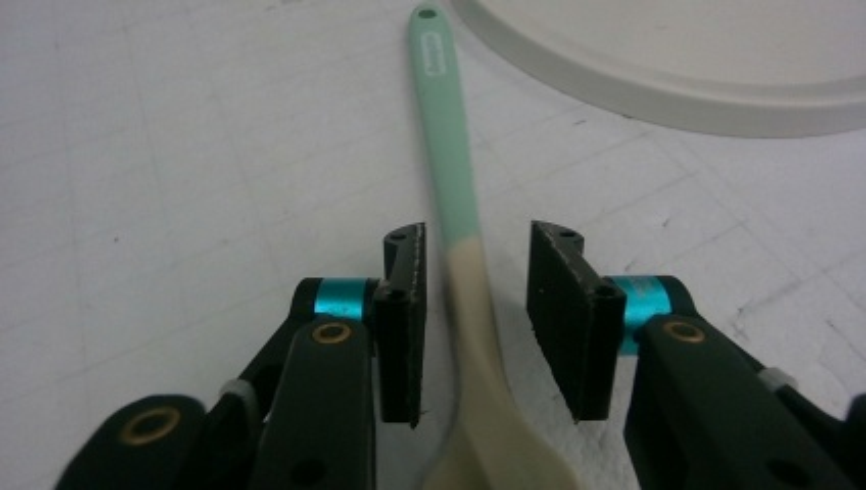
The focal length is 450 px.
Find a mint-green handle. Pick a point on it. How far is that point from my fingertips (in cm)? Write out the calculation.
Where the fingertips would meet: pixel (467, 270), depth: about 11.2 cm
Mint-green handle: pixel (431, 43), depth: about 15.4 cm
Ahead = object depth - fingertip depth = 15.4 - 11.2 = 4.2 cm
Right of the fingertips: about -0.9 cm
Down from the fingertips: about -7.7 cm
Distance = sqrt(ahead^2 + right^2 + down^2) = sqrt(4.2^2 + (-0.9)^2 + (-7.7)^2) = 8.8 cm
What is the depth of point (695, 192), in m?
0.13
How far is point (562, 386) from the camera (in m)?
0.08
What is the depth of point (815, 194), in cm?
12.6
